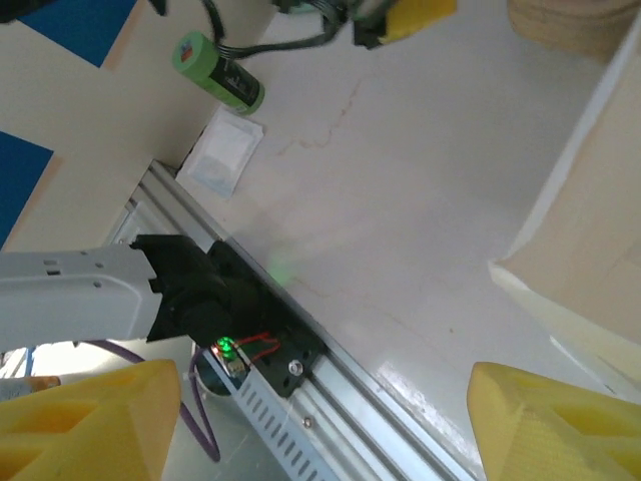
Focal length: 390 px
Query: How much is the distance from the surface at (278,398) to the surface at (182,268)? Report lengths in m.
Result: They're about 0.173 m apart.
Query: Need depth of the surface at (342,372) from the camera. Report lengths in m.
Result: It's 0.367 m away.
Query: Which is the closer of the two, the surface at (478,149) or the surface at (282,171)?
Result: Looks like the surface at (478,149).
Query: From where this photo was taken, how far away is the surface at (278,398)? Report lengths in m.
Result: The depth is 0.396 m.
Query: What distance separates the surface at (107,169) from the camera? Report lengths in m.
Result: Close to 0.565 m.
